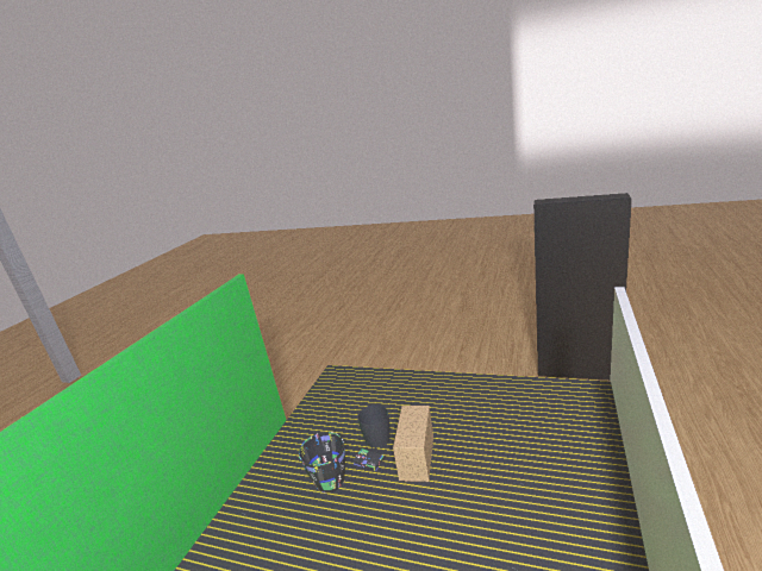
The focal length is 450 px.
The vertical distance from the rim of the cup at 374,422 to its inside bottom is 7.2 centimeters.
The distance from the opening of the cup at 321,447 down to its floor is 8.8 centimeters.
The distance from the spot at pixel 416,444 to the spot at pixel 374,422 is 21.0 centimeters.
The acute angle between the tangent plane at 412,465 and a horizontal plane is 90 deg.
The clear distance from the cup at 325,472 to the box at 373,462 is 2.9 centimeters.
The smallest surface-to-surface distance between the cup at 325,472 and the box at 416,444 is 10.7 centimeters.
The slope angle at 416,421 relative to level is 0 deg.
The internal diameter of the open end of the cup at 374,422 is 7.2 centimeters.
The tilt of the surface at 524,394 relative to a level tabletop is 0 deg.
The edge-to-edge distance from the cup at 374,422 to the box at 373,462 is 2.0 centimeters.
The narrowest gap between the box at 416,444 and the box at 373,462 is 4.4 centimeters.
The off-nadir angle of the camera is 68 deg.
